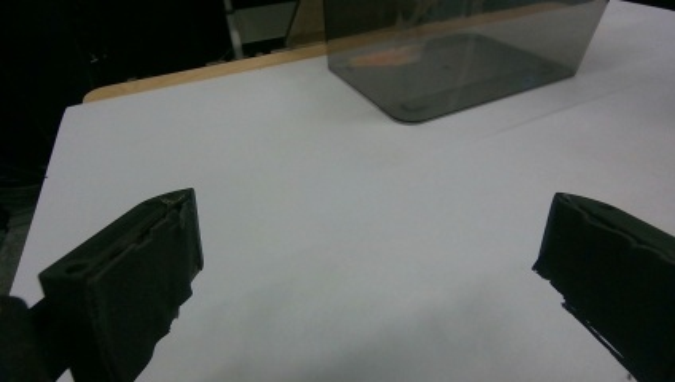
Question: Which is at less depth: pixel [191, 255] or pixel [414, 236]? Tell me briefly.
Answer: That would be pixel [191, 255].

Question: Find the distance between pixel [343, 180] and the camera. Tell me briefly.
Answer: Roughly 242 millimetres from the viewpoint.

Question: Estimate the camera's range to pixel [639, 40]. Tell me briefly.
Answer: Looks like 428 millimetres.

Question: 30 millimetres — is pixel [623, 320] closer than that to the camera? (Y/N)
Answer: N

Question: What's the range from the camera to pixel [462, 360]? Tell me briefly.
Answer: It's roughly 148 millimetres from the lens.

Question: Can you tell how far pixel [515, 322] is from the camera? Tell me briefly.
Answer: Depth: 160 millimetres.

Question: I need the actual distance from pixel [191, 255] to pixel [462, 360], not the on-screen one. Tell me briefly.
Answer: Around 125 millimetres.

